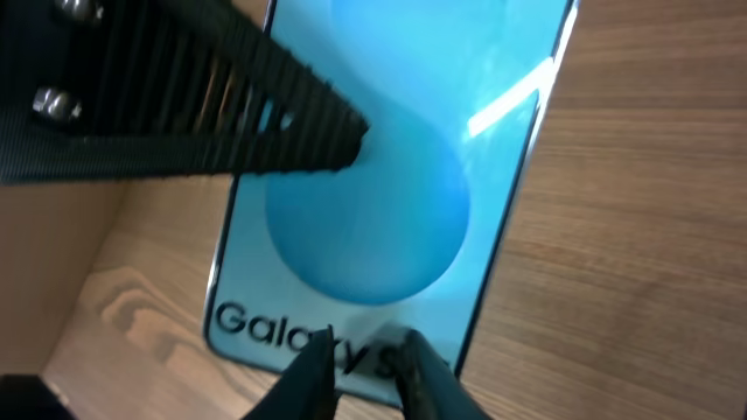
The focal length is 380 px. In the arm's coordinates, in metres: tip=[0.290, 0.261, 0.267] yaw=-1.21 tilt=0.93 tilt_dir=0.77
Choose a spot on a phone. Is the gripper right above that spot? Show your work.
Phone: at (358, 246)
Spot straight below the gripper: (369, 347)
Error right in the picture ≈ 0.003 m
Error up in the picture ≈ 0.024 m
Picture right, in the arm's axes = (cos(yaw), sin(yaw)) = (cos(-1.21), sin(-1.21)) = (0.353, -0.936)
Picture up, in the arm's axes = (-sin(yaw), cos(yaw)) = (0.936, 0.353)
Move = error right · picture right + error up · picture up = 0.003 · (0.353, -0.936) + 0.024 · (0.936, 0.353) = (0.024, 0.006) m
Goal = tip + move = (0.290, 0.261) + (0.024, 0.006) = (0.314, 0.267) m
Distance to move = √(0.024² + 0.006²) = 0.025 m
Lined up (within 0.02 m)? 0.025 ≥ 0.02, so no
